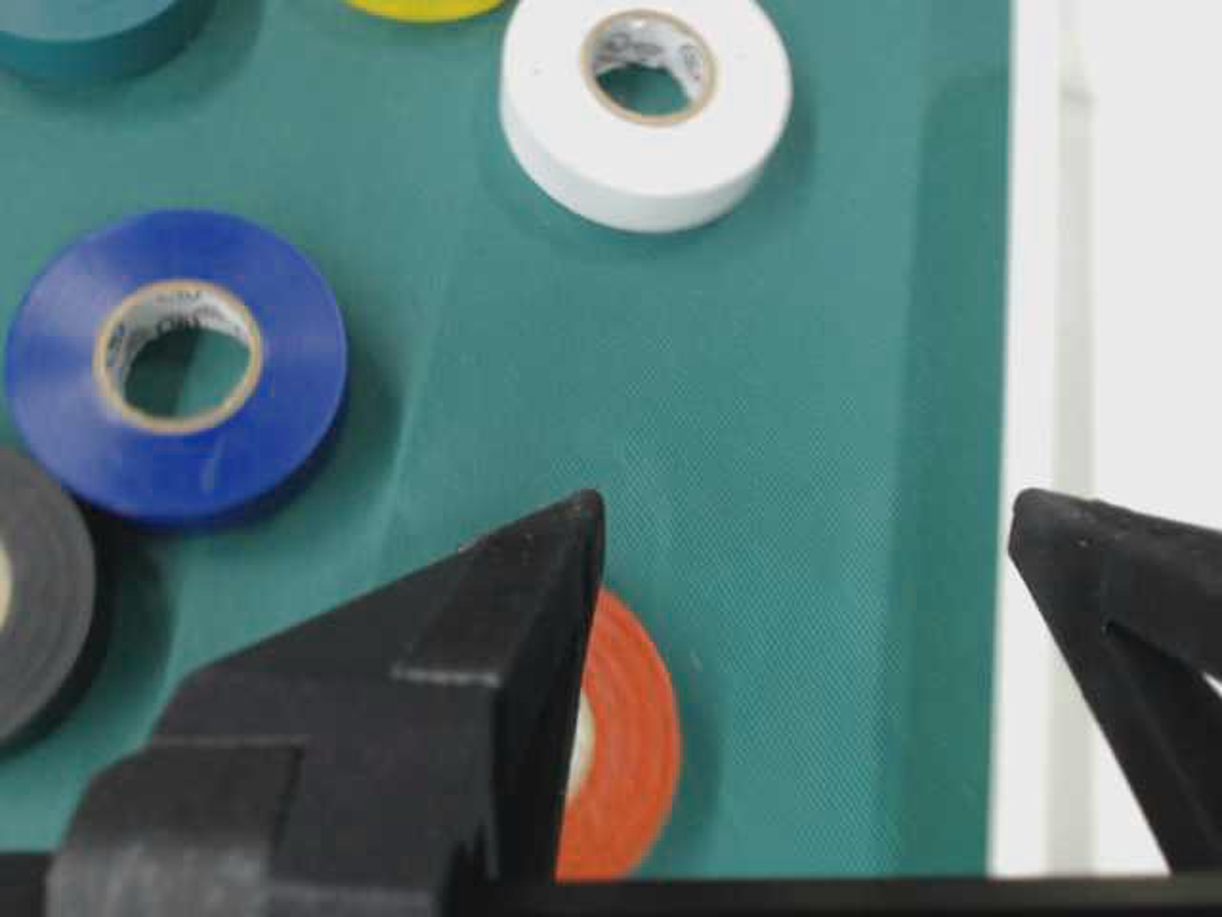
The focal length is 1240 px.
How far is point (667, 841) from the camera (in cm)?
27.9
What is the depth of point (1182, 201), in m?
0.355
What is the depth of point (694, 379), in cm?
31.8
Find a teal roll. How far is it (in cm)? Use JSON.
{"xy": [86, 31], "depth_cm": 30.7}
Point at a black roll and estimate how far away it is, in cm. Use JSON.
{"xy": [35, 593], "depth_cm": 26.1}
